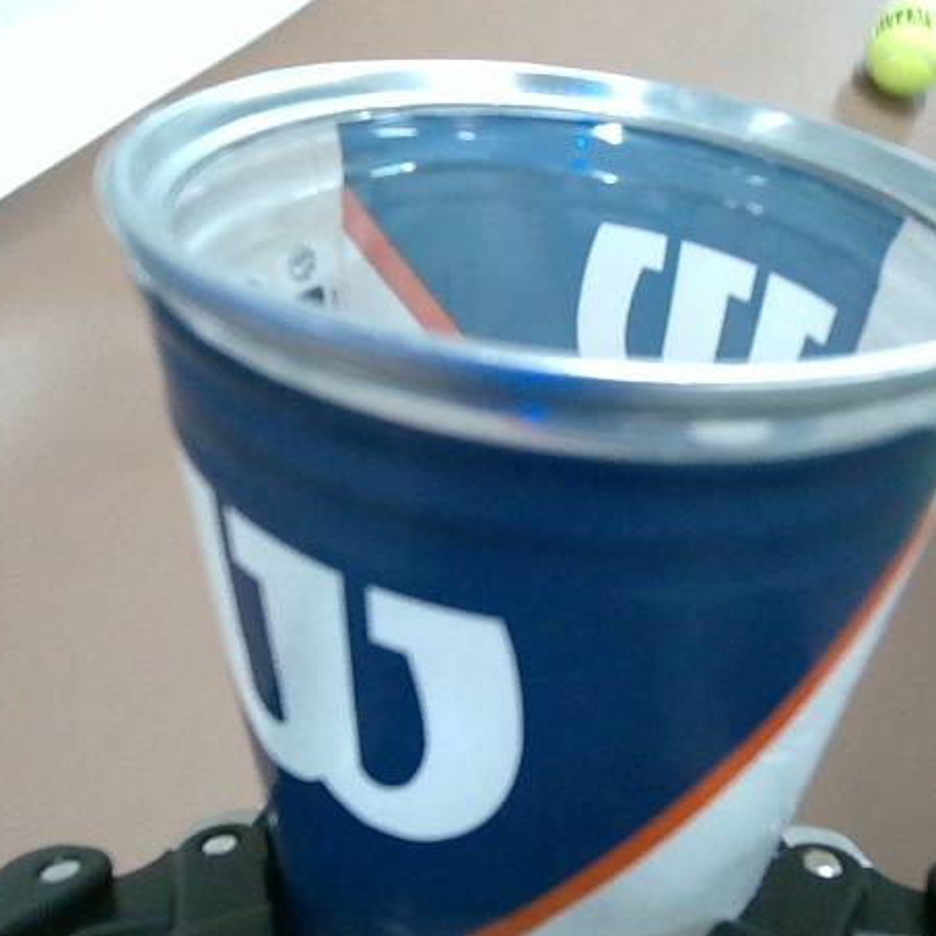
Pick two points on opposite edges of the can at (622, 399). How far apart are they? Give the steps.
True size: about 13.2 cm
Edges: (537, 67), (749, 896)
Apparent size = sqrt((749 - 537)^2 + (896 - 67)^2) = 856 px
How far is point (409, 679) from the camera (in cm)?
7.7
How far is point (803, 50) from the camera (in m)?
0.644
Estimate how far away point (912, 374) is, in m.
0.074
